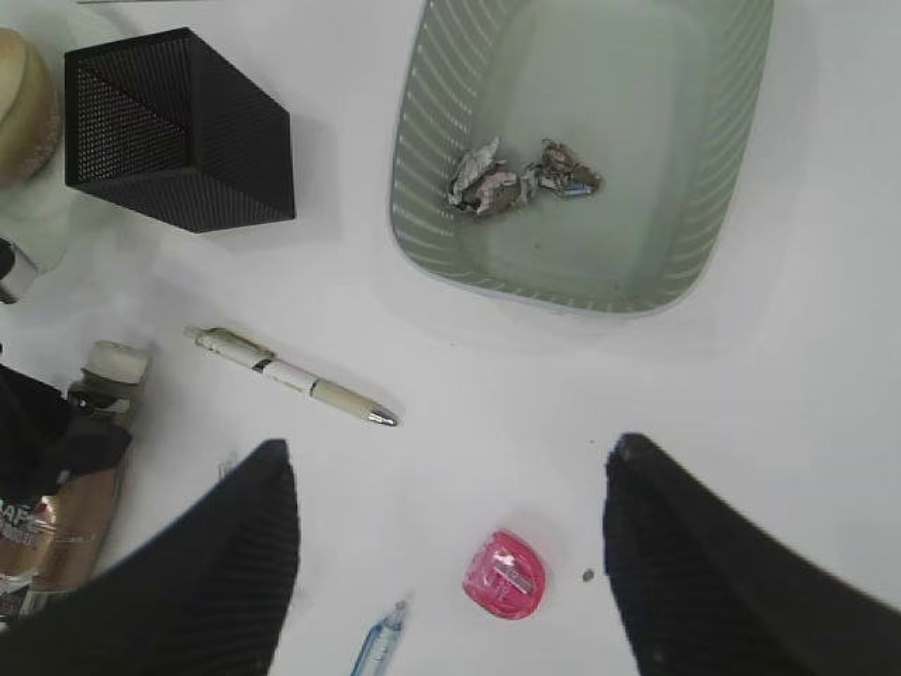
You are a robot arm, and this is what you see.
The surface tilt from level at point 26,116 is 89 degrees.
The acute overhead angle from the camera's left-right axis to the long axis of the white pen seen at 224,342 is 23 degrees.
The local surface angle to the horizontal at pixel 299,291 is 0 degrees.
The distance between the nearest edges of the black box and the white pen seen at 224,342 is 5.9 centimeters.
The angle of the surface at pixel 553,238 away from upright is 89 degrees.
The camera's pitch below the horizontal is 76 degrees.
